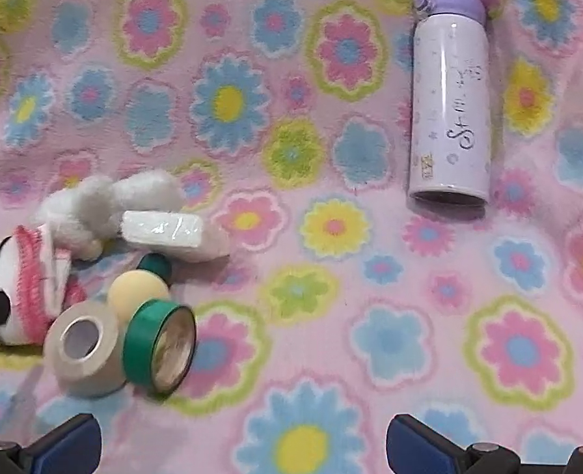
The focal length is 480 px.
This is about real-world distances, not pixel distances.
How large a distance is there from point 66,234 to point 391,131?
26.5cm

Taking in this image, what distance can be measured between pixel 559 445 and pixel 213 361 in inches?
7.54

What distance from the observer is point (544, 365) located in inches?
9.49

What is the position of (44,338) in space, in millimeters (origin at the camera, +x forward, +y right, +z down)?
(259, -147, 58)

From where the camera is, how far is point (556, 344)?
0.253 meters

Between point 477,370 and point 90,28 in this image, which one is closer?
point 477,370

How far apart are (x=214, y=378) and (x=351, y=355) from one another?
76 millimetres

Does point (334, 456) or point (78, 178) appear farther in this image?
point (78, 178)

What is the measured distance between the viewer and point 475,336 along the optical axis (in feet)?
0.874

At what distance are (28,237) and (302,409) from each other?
0.189 m

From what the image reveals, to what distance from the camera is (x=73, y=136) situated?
1.295ft

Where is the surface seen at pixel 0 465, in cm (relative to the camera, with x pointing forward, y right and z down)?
(7.0, -5.3, 4.0)

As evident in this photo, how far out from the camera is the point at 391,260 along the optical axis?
0.330 metres

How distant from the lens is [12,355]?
265 mm

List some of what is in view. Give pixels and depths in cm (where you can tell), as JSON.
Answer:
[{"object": "beige tape roll", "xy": [86, 348], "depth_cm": 24.1}, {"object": "white fluffy toy", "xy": [105, 201], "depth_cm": 31.1}, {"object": "green tape roll", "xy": [161, 348], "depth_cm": 24.3}, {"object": "cream ball", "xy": [135, 292]}, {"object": "flowered pink blanket", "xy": [366, 289], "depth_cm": 30.6}, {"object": "wrapped white packet", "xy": [164, 230], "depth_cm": 29.7}]

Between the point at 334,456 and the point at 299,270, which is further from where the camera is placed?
the point at 299,270

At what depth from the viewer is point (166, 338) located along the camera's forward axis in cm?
24.9

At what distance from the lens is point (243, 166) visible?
15.79 inches
